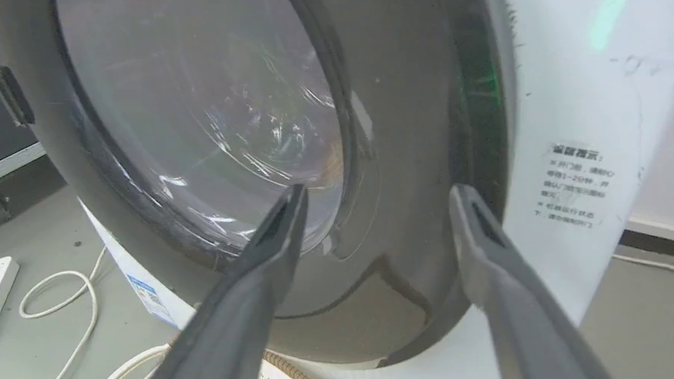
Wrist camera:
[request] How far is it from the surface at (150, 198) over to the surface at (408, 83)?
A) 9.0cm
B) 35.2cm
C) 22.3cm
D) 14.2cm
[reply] B)
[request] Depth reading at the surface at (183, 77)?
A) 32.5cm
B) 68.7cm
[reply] A)
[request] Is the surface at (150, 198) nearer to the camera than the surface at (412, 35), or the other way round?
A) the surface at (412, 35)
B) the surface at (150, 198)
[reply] A)
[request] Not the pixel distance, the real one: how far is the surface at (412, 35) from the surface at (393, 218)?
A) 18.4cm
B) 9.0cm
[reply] B)
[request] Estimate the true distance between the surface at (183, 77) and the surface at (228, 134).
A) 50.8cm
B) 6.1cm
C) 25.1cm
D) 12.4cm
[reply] B)
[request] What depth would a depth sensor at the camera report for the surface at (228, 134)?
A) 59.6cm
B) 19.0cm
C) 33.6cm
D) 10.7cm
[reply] C)
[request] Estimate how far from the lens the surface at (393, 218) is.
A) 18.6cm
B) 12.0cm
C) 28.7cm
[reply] A)
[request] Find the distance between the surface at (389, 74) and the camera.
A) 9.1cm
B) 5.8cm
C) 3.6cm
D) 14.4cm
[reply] D)
